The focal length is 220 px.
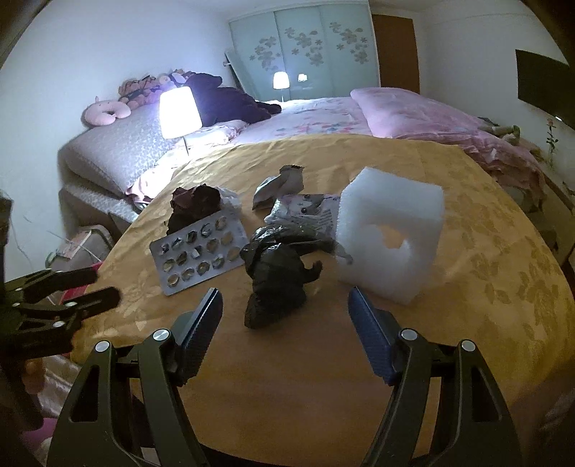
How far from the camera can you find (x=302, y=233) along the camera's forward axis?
0.149m

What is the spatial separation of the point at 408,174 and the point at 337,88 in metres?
3.457

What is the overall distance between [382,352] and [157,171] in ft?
3.641

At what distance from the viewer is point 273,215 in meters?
0.195

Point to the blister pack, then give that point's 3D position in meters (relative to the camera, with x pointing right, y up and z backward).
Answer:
[201, 251], at (-0.077, -0.014, -0.192)

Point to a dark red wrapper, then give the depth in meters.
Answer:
(194, 204), 0.208 meters

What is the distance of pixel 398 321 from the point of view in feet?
0.431

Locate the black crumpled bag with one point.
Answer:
(276, 280)

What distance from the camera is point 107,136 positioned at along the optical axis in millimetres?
789

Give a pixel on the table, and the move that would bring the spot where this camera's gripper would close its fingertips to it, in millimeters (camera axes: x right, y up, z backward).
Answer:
[323,395], offset (21, -58, 24)

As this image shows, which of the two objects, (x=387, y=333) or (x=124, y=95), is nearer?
(x=387, y=333)

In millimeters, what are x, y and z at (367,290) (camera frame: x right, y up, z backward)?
(60, -39, -151)

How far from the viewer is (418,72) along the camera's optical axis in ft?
8.417

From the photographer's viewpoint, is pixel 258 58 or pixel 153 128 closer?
pixel 153 128

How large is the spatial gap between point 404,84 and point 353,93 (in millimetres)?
2132

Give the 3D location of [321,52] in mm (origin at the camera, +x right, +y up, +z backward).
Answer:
(553, 2816, -2485)

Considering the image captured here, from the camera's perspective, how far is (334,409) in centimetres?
9.7

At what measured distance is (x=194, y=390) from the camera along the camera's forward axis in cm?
11.2

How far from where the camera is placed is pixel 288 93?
3019 mm

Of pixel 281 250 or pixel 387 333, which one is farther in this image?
pixel 281 250

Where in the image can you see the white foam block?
(391,234)

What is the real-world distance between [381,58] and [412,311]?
3.841 meters
